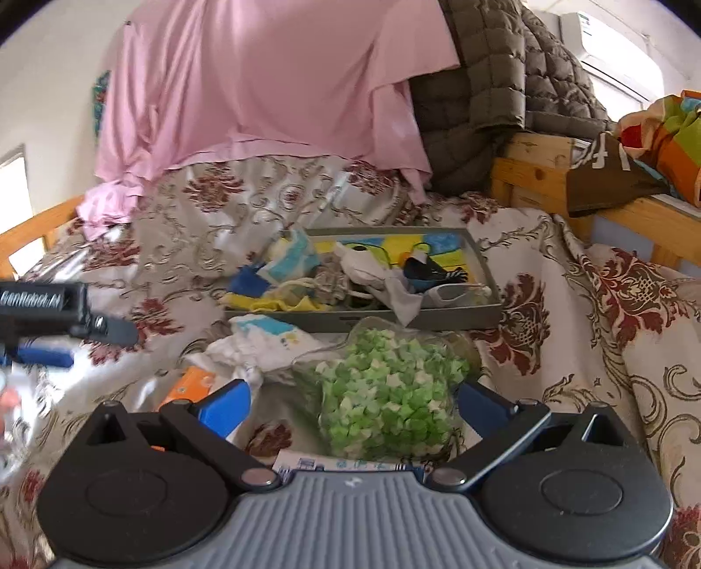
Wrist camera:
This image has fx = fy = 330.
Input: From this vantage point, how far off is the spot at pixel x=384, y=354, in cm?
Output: 29.0 centimetres.
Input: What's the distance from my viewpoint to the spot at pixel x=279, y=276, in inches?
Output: 15.9 inches.
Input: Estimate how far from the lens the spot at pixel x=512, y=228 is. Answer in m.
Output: 0.484 metres.
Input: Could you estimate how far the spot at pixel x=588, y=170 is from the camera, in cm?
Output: 39.1 centimetres.
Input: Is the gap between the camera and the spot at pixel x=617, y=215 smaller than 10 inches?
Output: No.
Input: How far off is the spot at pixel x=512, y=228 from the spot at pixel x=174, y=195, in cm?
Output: 73.4 centimetres.
